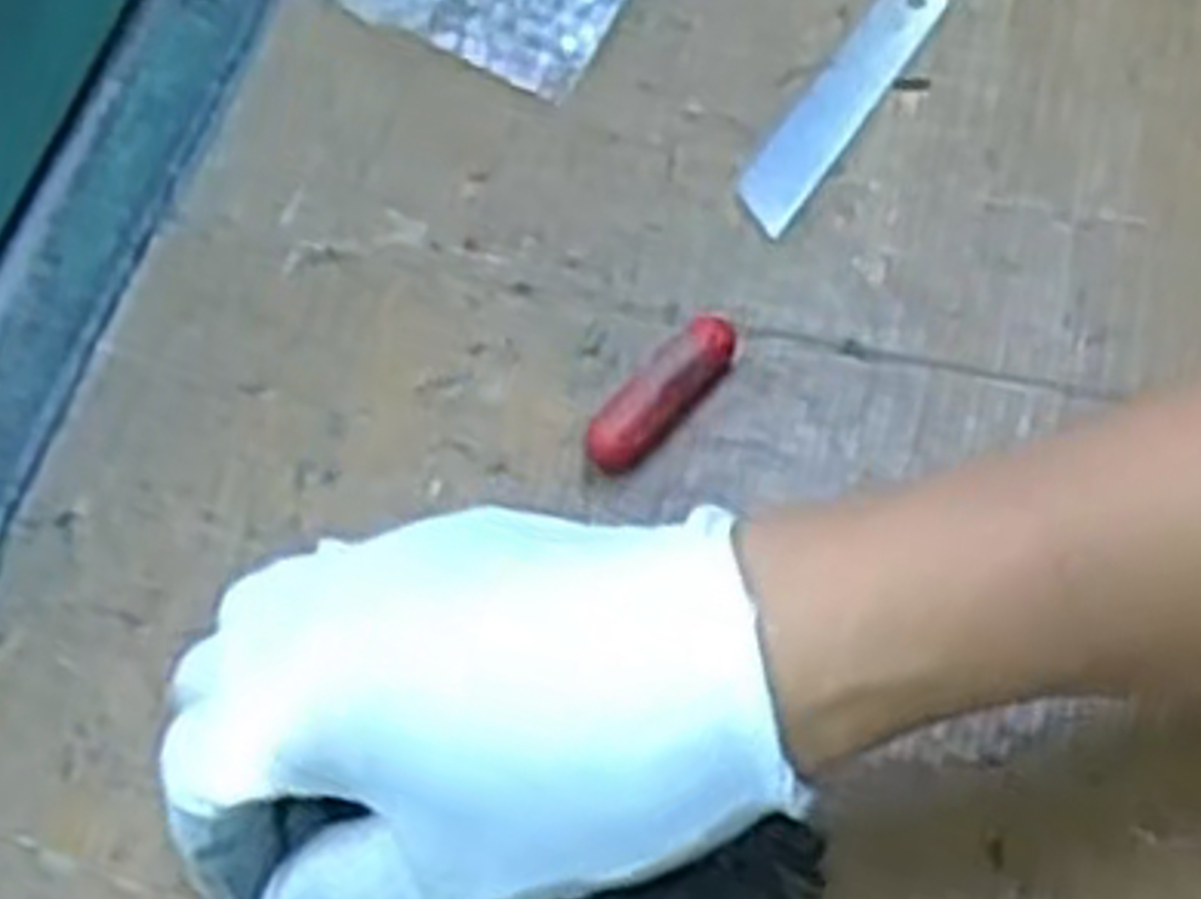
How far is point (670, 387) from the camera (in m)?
0.47
